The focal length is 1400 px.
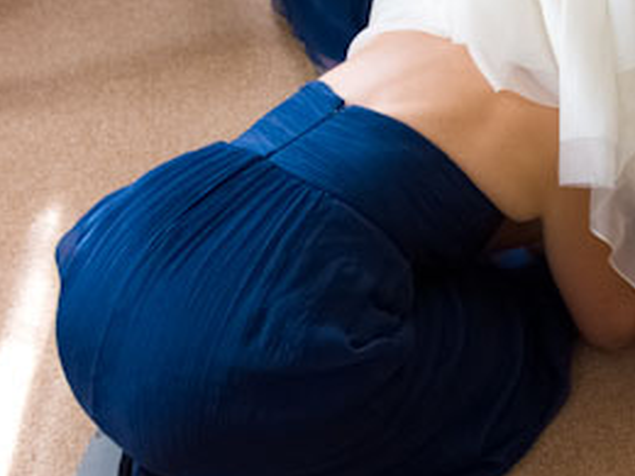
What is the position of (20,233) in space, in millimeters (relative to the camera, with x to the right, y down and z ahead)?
(-451, -10, 2270)

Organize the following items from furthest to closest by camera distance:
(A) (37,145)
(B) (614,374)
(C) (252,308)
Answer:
(A) (37,145) > (B) (614,374) > (C) (252,308)

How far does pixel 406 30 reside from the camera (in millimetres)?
1800

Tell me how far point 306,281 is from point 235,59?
117 cm

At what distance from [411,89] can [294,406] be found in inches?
16.0

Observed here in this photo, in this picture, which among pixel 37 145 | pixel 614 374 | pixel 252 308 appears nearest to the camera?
pixel 252 308

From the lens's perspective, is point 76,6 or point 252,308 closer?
point 252,308

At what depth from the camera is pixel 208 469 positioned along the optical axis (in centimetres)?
162

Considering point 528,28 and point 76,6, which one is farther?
point 76,6

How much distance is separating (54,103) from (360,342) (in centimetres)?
117

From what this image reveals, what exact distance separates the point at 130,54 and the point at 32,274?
631 millimetres

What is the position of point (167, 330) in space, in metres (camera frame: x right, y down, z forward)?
(-0.16, 0.10, 1.56)

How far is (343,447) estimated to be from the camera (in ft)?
5.35

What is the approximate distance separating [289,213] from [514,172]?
0.29m

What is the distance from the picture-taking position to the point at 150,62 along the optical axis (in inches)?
104

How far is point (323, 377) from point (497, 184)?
0.32 meters

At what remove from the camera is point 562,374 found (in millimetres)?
1897

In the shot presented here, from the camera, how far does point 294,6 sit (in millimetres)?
2651

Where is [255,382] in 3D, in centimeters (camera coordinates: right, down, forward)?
(-6, 15, 153)

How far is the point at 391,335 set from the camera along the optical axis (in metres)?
1.60

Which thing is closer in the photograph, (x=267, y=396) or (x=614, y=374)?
(x=267, y=396)

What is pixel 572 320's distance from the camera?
6.40 ft

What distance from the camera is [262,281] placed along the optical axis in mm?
1543
